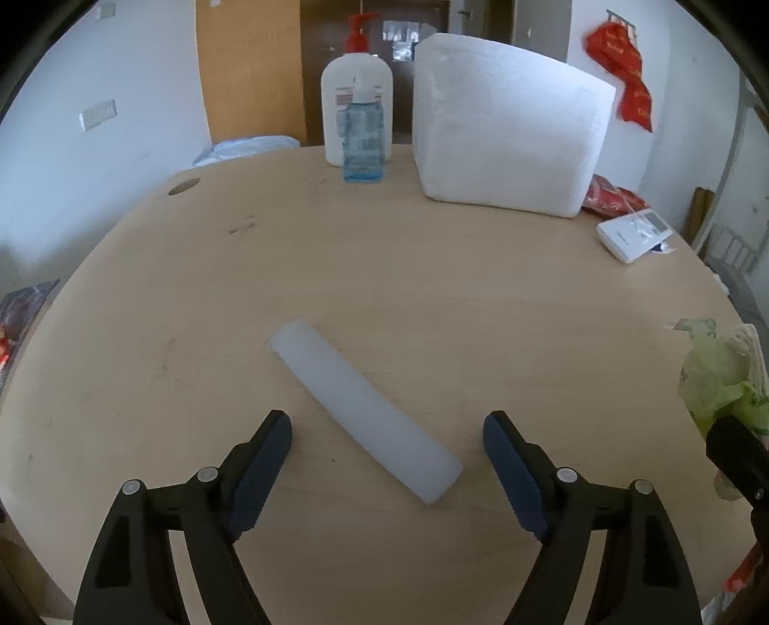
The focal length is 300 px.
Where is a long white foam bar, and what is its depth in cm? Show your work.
Pixel: (363, 409)
Opposite edges: (345, 430), (379, 393)
Span in the image = sqrt((379 - 345)^2 + (430 - 393)^2) = 50 px
True span: about 2.2 cm
Depth = focal length * true span / span in the image = 300 * 2.2 / 50 = 13.2 cm
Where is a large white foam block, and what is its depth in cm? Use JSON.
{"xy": [509, 125], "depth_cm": 18.4}
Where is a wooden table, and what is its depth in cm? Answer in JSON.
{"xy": [432, 288], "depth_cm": 17.7}
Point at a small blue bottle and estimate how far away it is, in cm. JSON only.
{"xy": [363, 140], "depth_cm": 24.7}
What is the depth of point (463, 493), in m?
0.103
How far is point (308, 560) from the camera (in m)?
0.084
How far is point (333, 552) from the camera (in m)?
0.087
